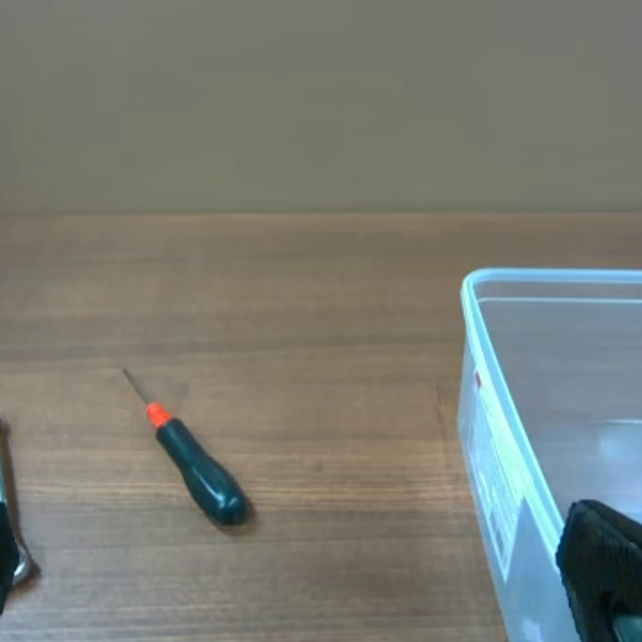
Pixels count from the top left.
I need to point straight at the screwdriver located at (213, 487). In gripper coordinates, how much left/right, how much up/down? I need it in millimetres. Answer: 40 millimetres to the left, then 133 millimetres down
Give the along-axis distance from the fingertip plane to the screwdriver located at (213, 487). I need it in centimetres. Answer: 16 centimetres
